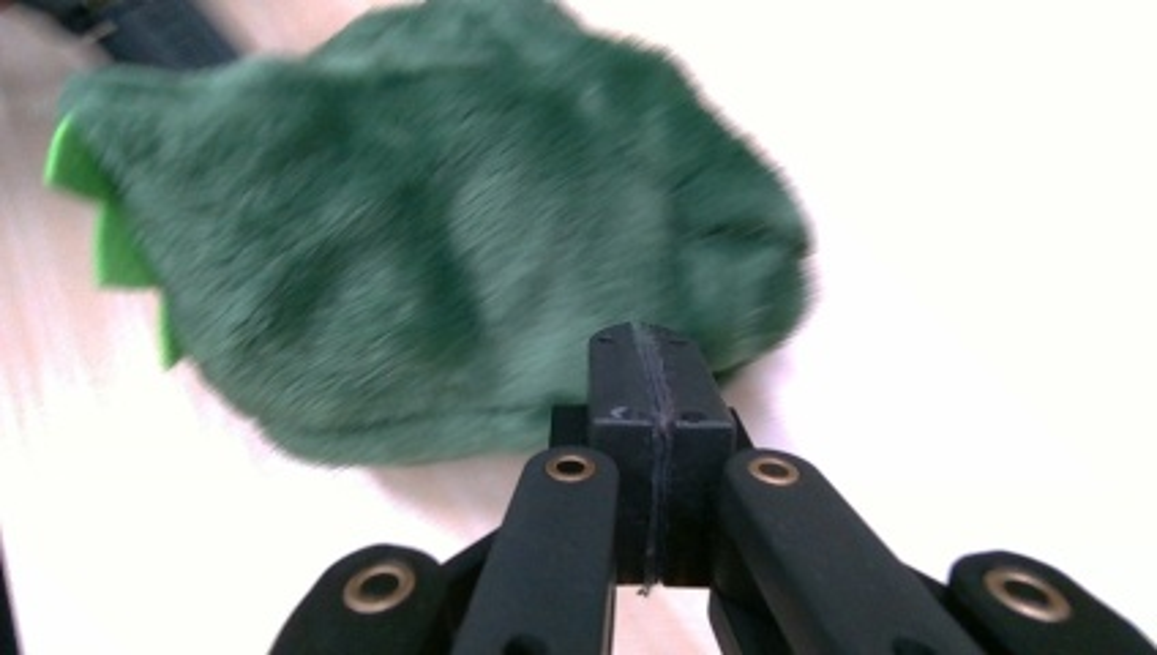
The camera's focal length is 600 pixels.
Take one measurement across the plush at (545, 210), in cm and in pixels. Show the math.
True span ≈ 12.1 cm
Edge pixels: (159, 290), (769, 165)
Span in pixels = √((769 - 159)² + (290 - 165)²) = 623 px
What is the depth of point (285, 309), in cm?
12.7
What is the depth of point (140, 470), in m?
0.171
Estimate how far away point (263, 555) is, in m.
0.154
